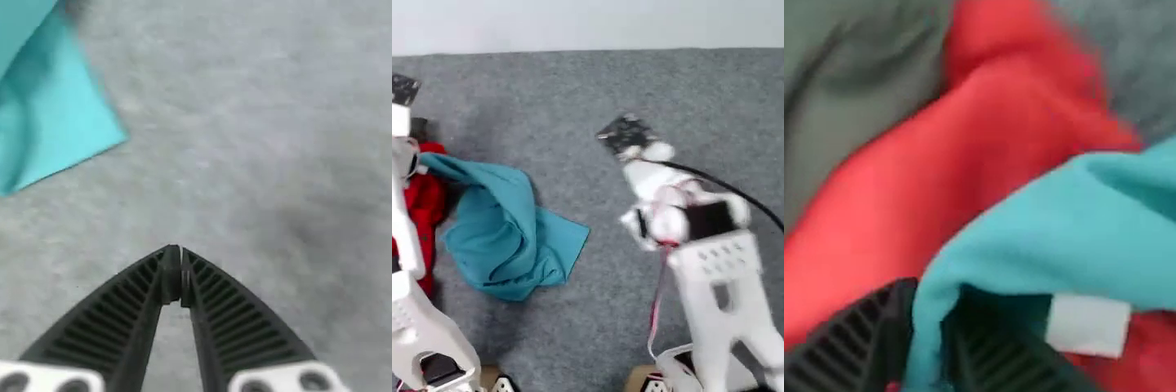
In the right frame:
the spot at pixel (x=840, y=293) distance from lens	136mm
estimated 3D distance, the spot at pixel (x=1095, y=81) to the spot at pixel (x=1137, y=357)	71mm
Euclidean the spot at pixel (x=1068, y=377)–the spot at pixel (x=1050, y=23)	96mm
the spot at pixel (x=1159, y=327) depth from viewpoint	140mm
measured depth of the spot at pixel (x=1050, y=23)	161mm
the spot at pixel (x=1095, y=81) z-depth	165mm
closer to viewer the spot at pixel (x=1068, y=377) vs the spot at pixel (x=793, y=49)	The spot at pixel (x=1068, y=377)
